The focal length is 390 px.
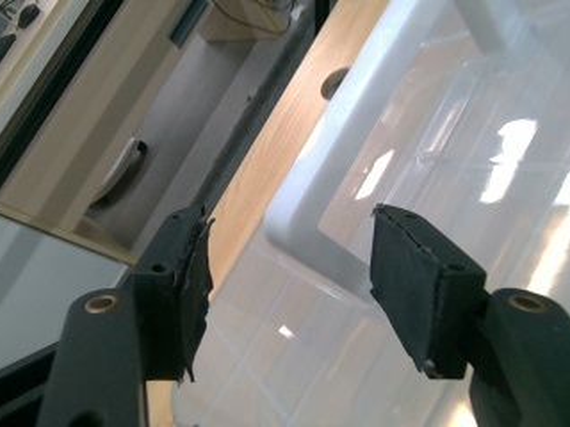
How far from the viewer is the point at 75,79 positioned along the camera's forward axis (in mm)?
1172

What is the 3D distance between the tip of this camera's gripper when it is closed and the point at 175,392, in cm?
38.7

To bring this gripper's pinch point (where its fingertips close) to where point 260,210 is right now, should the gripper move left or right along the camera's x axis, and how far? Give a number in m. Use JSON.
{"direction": "left", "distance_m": 0.030}

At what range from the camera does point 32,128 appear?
2.769ft

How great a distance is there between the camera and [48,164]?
3.858ft

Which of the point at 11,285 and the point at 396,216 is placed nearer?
the point at 396,216

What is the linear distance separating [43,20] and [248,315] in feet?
3.82

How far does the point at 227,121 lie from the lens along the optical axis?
1.61 meters

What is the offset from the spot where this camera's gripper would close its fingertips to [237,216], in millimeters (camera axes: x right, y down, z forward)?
(-61, -4, 375)

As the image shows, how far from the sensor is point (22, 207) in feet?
3.78

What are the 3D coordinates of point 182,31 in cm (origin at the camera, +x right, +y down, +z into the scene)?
(-37.6, -66.6, 137.7)

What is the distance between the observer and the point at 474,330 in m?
0.07

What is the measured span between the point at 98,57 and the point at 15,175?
458 millimetres

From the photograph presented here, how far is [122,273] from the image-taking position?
1.44 meters

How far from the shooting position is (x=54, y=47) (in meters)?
1.07

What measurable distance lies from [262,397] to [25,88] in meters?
1.13

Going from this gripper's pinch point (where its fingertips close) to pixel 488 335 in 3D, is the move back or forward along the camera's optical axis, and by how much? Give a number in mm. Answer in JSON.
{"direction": "back", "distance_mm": 43}

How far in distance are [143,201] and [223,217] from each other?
4.353ft

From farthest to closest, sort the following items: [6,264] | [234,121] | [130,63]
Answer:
[234,121]
[130,63]
[6,264]

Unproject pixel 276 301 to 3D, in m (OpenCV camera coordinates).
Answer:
(-0.009, 0.091, 0.401)

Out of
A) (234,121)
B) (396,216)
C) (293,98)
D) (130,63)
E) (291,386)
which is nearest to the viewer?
(396,216)

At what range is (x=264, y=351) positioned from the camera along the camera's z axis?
385 millimetres

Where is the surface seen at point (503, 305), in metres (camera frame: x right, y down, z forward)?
(0.038, 0.016, 0.071)

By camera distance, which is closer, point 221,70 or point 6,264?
point 6,264

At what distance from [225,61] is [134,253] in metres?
0.98

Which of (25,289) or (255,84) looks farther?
(255,84)

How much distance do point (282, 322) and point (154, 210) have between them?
1.37 metres
